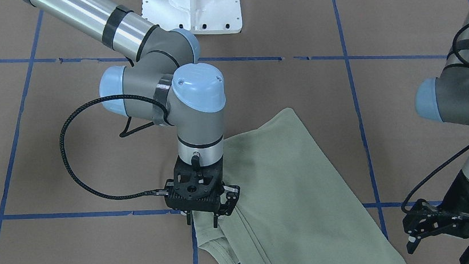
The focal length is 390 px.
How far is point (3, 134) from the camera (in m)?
0.88
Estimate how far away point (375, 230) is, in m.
0.82
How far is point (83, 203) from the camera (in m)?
0.83
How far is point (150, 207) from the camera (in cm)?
83.6
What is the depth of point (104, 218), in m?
0.82
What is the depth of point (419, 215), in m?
0.64
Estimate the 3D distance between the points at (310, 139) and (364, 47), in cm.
33.4
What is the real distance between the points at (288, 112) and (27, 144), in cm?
59.7
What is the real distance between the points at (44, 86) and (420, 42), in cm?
97.8
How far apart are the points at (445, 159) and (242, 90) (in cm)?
50.1
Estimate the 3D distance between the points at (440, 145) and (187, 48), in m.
0.64
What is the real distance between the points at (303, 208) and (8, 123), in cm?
68.7
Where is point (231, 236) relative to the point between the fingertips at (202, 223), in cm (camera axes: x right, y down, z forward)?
6.0, 3.1, 1.6
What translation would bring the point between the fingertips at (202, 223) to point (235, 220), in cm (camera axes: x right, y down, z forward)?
6.7, -0.1, 3.1
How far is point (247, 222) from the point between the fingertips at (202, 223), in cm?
9.7
